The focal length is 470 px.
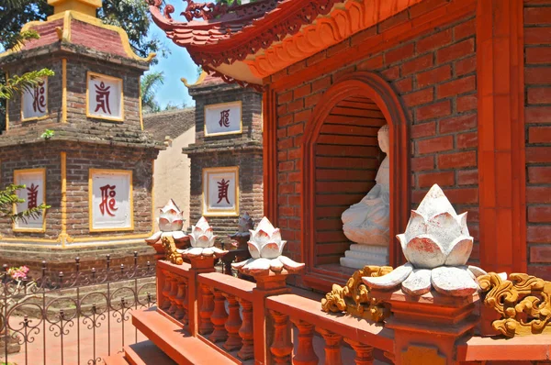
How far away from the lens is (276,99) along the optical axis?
535cm

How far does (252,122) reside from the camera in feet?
52.1

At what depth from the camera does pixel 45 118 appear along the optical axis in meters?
12.2

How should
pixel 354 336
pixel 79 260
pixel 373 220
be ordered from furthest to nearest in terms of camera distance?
pixel 79 260
pixel 373 220
pixel 354 336

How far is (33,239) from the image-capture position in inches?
476

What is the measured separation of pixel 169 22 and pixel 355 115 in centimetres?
224

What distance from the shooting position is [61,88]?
1199 cm

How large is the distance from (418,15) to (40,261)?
36.0ft

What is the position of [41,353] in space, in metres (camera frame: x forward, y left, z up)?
(8.13, 4.02, -2.94)

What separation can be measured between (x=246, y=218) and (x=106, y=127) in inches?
283

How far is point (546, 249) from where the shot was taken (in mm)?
2879

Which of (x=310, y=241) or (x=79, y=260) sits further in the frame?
(x=79, y=260)

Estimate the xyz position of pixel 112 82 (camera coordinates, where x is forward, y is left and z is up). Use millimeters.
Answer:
(13086, 4506, 2754)

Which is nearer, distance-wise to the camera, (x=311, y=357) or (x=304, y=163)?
(x=311, y=357)

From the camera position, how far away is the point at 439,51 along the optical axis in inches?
133

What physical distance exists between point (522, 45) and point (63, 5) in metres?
13.4

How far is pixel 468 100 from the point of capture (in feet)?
10.3

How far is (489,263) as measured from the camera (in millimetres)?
2871

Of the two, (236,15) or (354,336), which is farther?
(236,15)

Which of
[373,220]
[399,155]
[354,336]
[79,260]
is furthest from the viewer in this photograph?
[79,260]

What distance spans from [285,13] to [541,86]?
1.96 m

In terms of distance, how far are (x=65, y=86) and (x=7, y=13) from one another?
29.0 ft

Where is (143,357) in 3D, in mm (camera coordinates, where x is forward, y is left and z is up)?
(5109, 1422, -1888)
